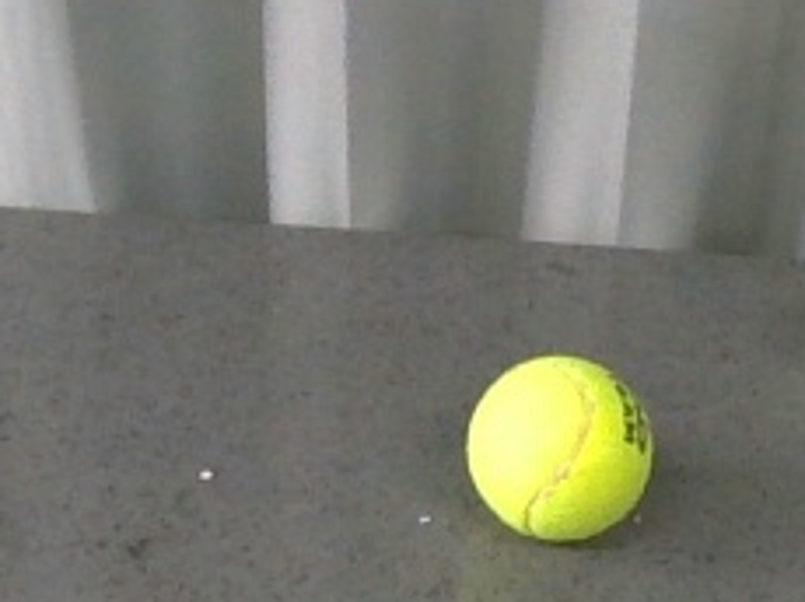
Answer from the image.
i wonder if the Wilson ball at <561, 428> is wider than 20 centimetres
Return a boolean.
false
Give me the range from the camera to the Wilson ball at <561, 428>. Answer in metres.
around 0.488 metres
